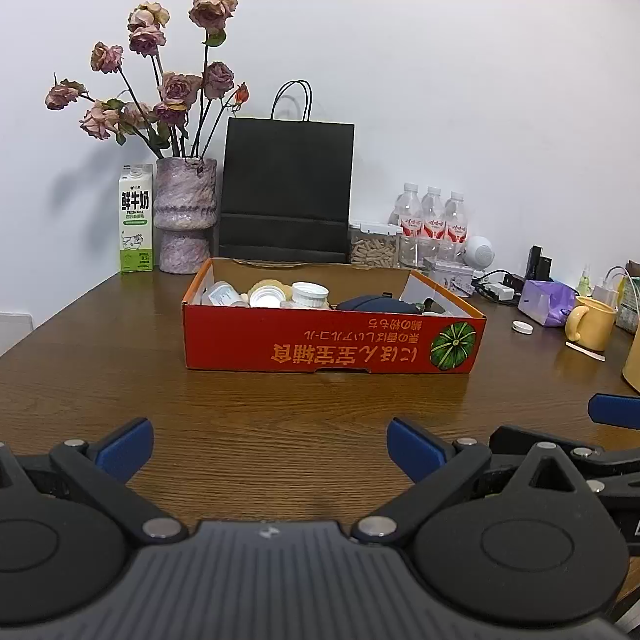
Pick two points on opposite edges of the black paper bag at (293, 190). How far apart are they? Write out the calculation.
Real span ≈ 25.4 cm
Endpoints: (221, 187), (350, 194)
Span in the image = √((350 - 221)² + (194 - 187)²) = 129 px
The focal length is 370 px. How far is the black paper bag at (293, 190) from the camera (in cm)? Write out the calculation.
Distance = focal length · real span / span in the image = 370 · 25.4 / 129 = 72.9 cm
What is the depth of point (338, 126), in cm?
63.3
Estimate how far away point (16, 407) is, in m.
0.282
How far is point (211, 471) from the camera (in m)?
0.243
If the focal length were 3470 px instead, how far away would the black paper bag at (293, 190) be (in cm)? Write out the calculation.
Distance = focal length · real span / span in the image = 3470 · 25.4 / 129 = 683.2 cm
